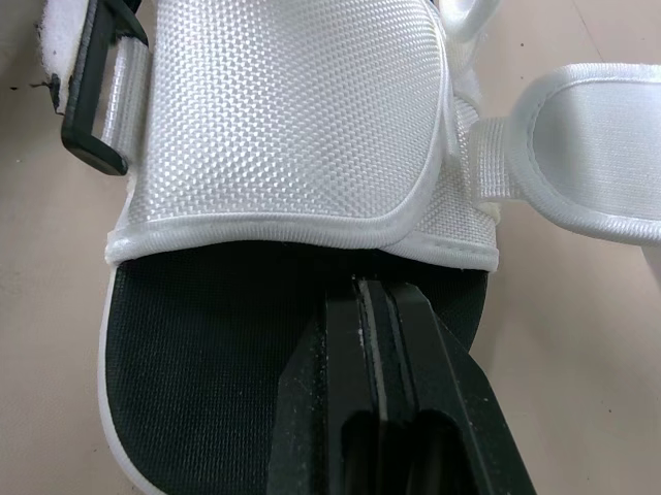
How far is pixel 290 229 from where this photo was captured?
7.6 cm

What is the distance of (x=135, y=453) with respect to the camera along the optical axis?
0.250 feet

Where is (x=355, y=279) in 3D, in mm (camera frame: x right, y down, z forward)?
(4, 5, 71)

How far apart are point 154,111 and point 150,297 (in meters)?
0.037

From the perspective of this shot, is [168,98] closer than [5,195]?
Yes

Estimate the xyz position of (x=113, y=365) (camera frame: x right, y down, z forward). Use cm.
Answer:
(-4.4, 2.3, 8.0)

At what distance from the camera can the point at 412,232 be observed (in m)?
0.096

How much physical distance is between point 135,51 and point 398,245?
0.223 feet

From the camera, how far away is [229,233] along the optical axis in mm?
77

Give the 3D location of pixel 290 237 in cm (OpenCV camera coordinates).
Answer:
(-0.8, -0.2, 7.8)

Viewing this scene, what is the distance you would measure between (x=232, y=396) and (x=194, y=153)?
53 millimetres

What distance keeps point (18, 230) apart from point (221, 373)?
0.083 metres

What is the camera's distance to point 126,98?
0.076 m

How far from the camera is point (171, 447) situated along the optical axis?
0.078 metres

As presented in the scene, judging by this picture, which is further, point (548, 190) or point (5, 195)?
point (5, 195)

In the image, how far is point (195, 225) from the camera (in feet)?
0.243

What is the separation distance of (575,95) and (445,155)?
0.032 meters

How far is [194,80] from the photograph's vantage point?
0.250 feet

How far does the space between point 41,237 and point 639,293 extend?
234 mm

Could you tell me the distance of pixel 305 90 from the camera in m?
0.083
